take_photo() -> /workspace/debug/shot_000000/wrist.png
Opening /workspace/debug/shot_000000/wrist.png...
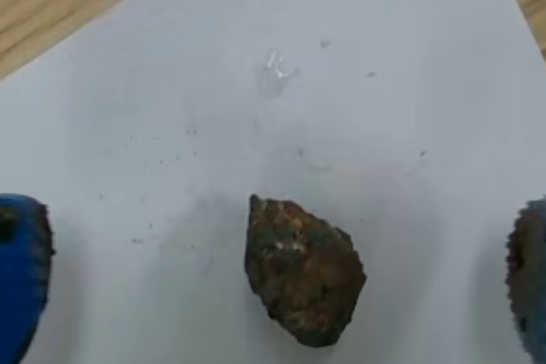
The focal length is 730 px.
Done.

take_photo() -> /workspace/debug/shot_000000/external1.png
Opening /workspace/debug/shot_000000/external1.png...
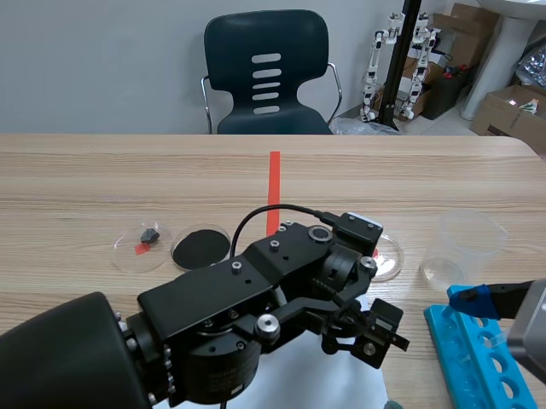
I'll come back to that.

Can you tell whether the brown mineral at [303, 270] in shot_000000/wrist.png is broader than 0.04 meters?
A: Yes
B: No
B
